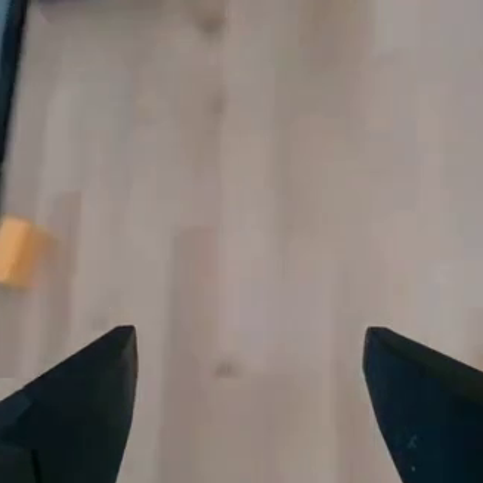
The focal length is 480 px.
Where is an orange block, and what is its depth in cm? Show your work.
Position in the image: (9, 250)
Opposite edges: (5, 285), (29, 220)
Apparent size = sqrt((29 - 5)^2 + (285 - 220)^2) = 69 px
Actual size: about 6.4 cm
Depth = focal length * actual size / apparent size = 480 * 6.4 / 69 = 44.5 cm
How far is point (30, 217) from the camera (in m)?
0.479
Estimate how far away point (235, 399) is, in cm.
39.1
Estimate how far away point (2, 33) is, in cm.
54.1
